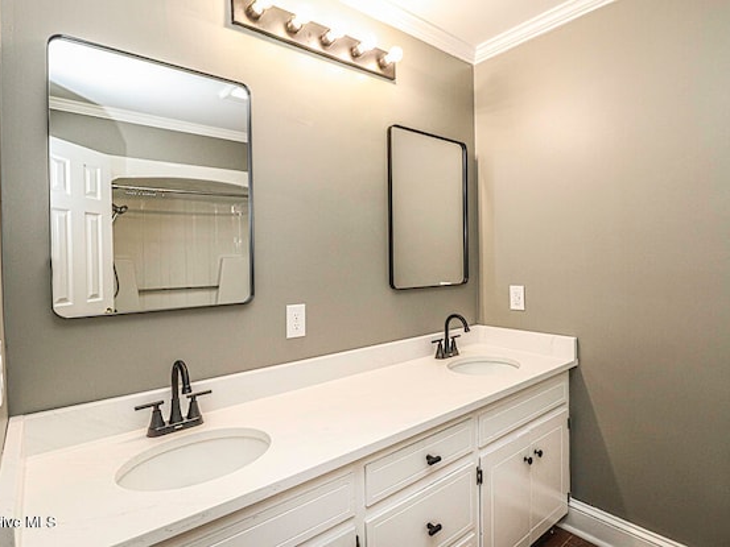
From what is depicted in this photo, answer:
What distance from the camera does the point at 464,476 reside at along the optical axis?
57.1 inches

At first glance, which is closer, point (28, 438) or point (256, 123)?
point (28, 438)

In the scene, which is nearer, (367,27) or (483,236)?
(367,27)

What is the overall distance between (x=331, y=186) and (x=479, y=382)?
99 cm

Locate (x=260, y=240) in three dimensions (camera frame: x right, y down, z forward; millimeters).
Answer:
(-383, -121, 1537)

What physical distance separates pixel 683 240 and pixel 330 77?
1560 millimetres

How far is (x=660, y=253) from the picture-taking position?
1.73 meters

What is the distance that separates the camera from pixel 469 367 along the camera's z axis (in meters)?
2.10

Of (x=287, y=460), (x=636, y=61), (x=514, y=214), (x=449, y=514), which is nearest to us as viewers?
(x=287, y=460)

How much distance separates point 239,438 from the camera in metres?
1.26

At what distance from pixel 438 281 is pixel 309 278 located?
0.79m

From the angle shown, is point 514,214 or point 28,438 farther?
point 514,214

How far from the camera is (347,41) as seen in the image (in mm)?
1785

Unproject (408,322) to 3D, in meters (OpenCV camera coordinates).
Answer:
(0.21, 0.24, 2.04)

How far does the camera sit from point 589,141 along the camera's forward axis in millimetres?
1933

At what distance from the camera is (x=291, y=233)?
1619 mm

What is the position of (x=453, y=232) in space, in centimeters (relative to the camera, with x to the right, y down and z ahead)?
(48, -22, 227)

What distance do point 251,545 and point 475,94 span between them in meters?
2.34

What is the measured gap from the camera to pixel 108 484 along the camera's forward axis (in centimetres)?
96

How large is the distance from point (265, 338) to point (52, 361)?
2.10 ft

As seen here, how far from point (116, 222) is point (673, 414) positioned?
2.18 metres

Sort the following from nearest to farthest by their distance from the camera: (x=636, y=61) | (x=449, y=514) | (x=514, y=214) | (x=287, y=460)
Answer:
(x=287, y=460)
(x=449, y=514)
(x=636, y=61)
(x=514, y=214)

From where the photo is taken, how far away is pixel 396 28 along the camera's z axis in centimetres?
199
